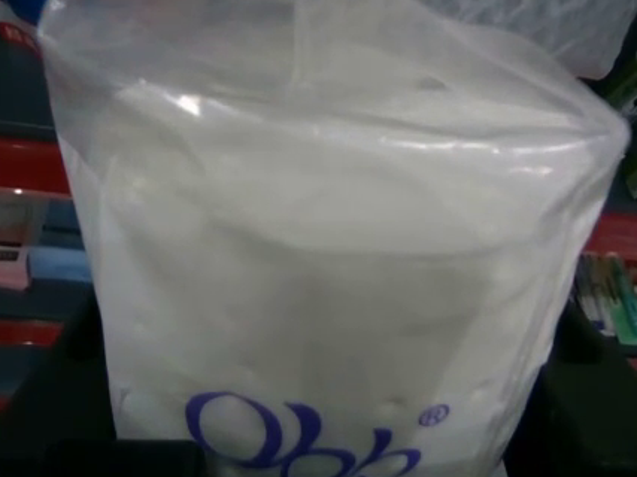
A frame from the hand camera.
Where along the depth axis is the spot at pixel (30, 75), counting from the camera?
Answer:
Around 11.8 in.
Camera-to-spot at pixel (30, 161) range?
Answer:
Around 11.4 in.
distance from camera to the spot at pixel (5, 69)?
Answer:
It's roughly 11.6 in from the lens.
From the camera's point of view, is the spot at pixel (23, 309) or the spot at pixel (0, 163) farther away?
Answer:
The spot at pixel (23, 309), I'd say.
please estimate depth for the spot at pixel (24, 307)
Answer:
Close to 24.6 in.
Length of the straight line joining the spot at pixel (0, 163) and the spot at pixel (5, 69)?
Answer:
Looks like 2.5 in.
